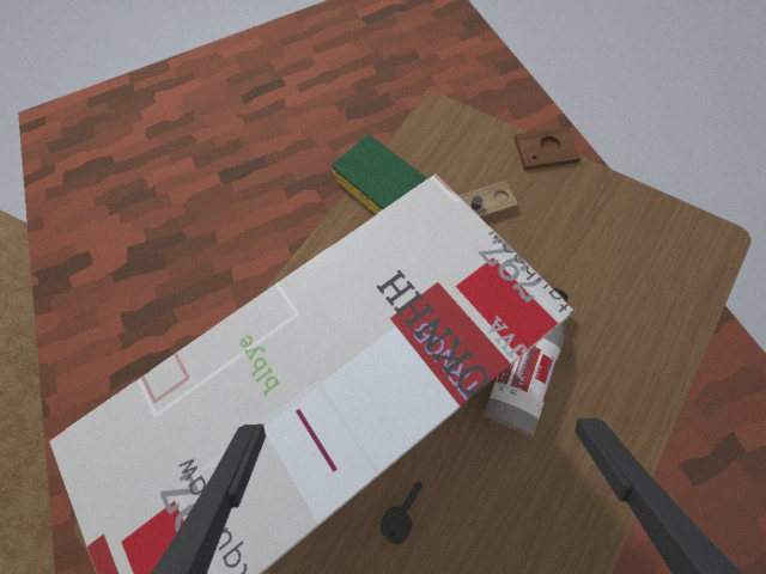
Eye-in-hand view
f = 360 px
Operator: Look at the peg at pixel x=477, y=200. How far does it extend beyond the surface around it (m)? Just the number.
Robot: 0.01
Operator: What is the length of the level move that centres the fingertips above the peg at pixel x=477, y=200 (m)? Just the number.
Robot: 0.25
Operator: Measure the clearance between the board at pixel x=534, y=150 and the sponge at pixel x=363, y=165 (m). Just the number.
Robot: 0.13
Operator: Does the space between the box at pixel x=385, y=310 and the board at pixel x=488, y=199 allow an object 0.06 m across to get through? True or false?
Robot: true
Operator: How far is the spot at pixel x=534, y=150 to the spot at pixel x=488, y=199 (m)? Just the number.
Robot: 0.09
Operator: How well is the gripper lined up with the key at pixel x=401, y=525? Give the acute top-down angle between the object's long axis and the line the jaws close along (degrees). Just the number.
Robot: 55
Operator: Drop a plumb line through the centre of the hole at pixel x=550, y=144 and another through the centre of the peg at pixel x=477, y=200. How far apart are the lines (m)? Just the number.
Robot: 0.13
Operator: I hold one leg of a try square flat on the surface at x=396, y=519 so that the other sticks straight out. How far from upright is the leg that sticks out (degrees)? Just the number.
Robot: 0
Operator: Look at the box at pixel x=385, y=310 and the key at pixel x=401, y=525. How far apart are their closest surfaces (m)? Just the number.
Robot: 0.04
